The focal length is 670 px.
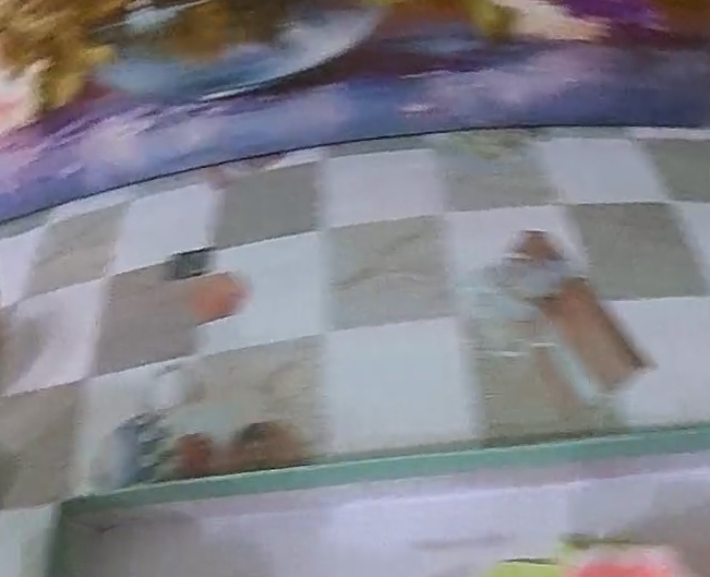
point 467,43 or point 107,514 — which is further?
point 467,43

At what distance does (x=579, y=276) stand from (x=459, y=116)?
0.446 ft

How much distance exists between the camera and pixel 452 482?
0.796ft

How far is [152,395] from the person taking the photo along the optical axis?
0.997 ft

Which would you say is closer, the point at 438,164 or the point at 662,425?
the point at 662,425

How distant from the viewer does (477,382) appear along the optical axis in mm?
279

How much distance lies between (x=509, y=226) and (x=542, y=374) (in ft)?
0.29

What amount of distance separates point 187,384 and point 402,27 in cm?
22.5

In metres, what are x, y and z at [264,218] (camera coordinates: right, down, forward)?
(-0.049, -0.040, 0.367)

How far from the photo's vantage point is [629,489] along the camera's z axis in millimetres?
235

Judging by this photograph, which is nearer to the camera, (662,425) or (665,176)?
(662,425)

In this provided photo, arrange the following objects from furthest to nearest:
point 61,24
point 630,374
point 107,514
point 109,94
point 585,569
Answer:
point 109,94, point 61,24, point 630,374, point 107,514, point 585,569

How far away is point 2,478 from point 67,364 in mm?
67

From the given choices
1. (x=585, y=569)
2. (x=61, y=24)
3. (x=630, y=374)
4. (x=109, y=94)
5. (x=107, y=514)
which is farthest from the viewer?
(x=109, y=94)

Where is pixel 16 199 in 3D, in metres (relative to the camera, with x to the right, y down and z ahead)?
(-0.226, -0.074, 0.415)

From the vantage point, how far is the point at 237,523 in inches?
9.89

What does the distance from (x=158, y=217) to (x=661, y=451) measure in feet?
0.98

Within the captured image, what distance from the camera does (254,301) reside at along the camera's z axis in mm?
328

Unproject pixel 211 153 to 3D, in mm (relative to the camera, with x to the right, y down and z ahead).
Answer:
(-88, -87, 406)

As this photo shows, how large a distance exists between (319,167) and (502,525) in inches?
9.29

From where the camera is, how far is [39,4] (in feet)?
1.12

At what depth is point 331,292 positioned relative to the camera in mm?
323

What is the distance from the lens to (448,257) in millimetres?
326
